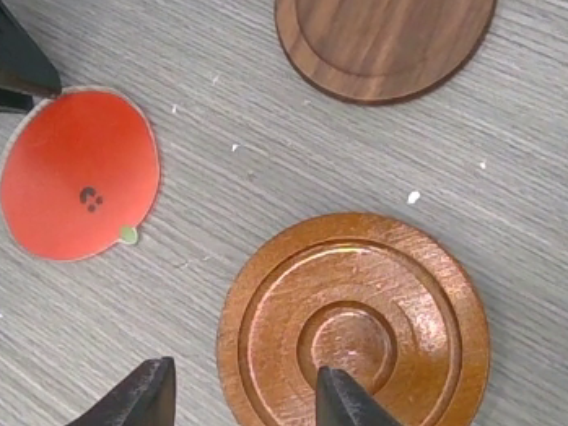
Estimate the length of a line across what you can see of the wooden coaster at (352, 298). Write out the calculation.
True size ≈ 10.8 cm
Edge pixels: (220, 371), (482, 309)
Size in pixels = √((482 − 220)² + (371 − 309)²) = 269 px
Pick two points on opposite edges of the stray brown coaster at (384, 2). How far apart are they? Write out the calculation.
True size ≈ 8.8 cm
Edge pixels: (275, 6), (493, 6)
Size in pixels = 493 − 275 = 218 px
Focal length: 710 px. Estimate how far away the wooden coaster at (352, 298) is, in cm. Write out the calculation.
Depth = focal length × true size ÷ size in pixels = 710 × 10.8 ÷ 269 = 28.5 cm
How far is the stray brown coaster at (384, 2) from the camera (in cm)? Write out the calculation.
Depth = focal length × true size ÷ size in pixels = 710 × 8.8 ÷ 218 = 28.7 cm
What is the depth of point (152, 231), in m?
0.32
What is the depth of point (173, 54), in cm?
31.9
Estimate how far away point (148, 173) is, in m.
0.32
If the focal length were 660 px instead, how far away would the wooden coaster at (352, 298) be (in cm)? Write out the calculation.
Depth = focal length × true size ÷ size in pixels = 660 × 10.8 ÷ 269 = 26.5 cm
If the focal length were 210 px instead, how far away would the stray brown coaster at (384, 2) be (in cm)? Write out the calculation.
Depth = focal length × true size ÷ size in pixels = 210 × 8.8 ÷ 218 = 8.5 cm
